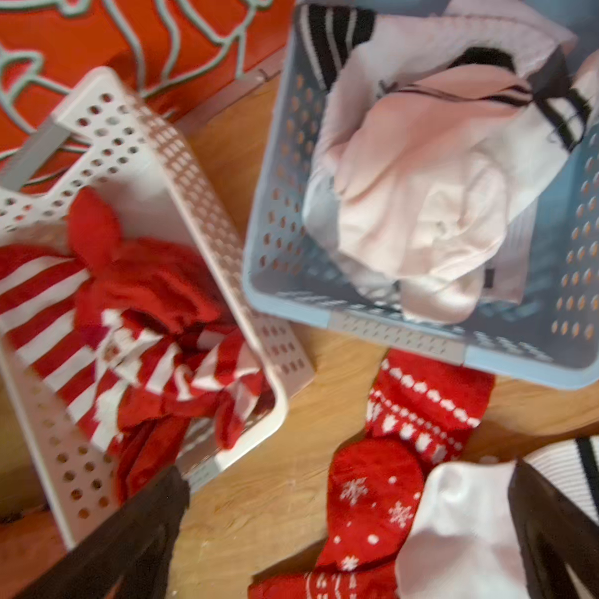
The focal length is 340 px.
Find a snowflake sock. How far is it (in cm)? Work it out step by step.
Position in the image: (426, 396)
Edges: (369, 394), (476, 427)
Size in the image = √((476 − 369)² + (427 − 394)²) = 112 px
Physical size ≈ 8.3 cm
Depth = focal length × physical size ÷ size in the image = 340 × 8.3 ÷ 112 = 25.2 cm
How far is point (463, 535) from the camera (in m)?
0.228
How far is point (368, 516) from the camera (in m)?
0.254
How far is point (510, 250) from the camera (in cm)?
24.3
